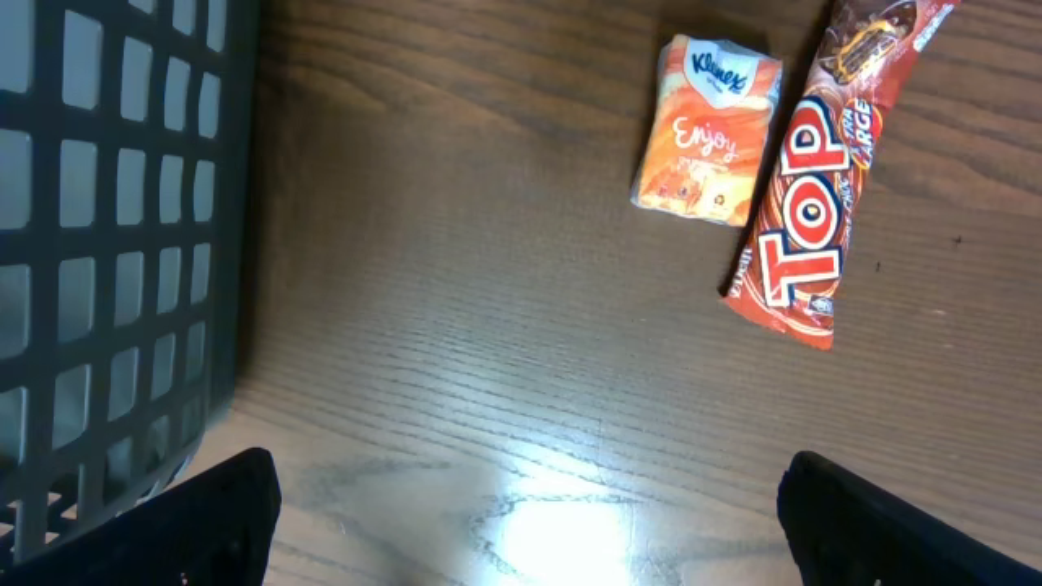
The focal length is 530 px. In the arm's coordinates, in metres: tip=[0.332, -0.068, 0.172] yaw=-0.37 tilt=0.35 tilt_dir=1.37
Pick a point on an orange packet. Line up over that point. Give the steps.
Orange packet: at (718, 78)
Going straight down, the gripper lands at: (544, 318)
Error right in the image ≈ 0.073 m
Error up in the image ≈ 0.111 m
Image right, in the arm's axes = (cos(yaw), sin(yaw)) = (cos(-0.37), sin(-0.37)) = (0.932, -0.362)
Image up, in the arm's axes = (-sin(yaw), cos(yaw)) = (0.362, 0.932)
Move = error right × image right + error up × image up = 0.073 × (0.932, -0.362) + 0.111 × (0.362, 0.932) = (0.108, 0.077) m
Goal = tip + move = (0.332, -0.068) + (0.108, 0.077) = (0.440, 0.009) m
Distance to move = √(0.108² + 0.077²) = 0.133 m
Lined up before the move (within 0.02 m)? 0.133 ≥ 0.02, so no
